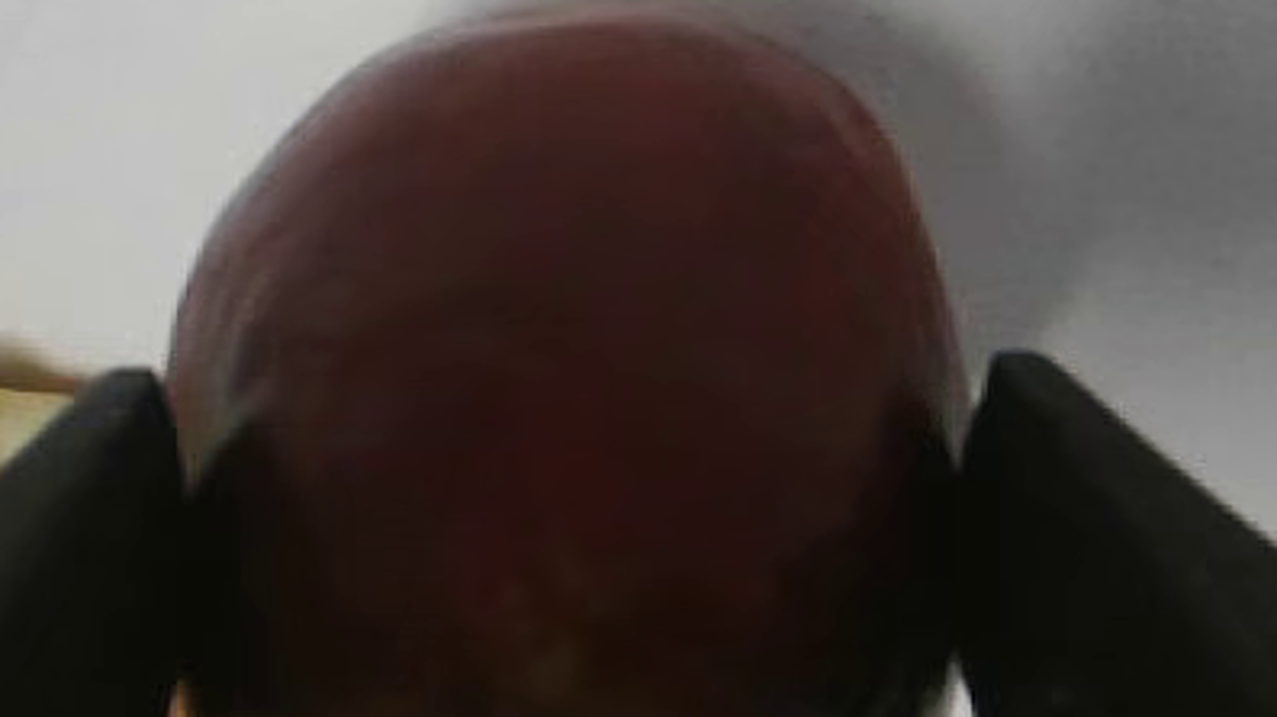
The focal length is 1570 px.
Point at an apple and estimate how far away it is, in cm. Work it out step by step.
Location: (564, 368)
Endpoints: (197, 527), (948, 477)
Apparent size = √((948 - 197)² + (527 - 477)²) = 753 px
Physical size ≈ 5.5 cm
Distance = focal length · physical size / apparent size = 1570 · 5.5 / 753 = 11.5 cm
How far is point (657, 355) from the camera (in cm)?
10.6
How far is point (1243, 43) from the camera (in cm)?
15.4
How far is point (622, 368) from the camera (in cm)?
10.5
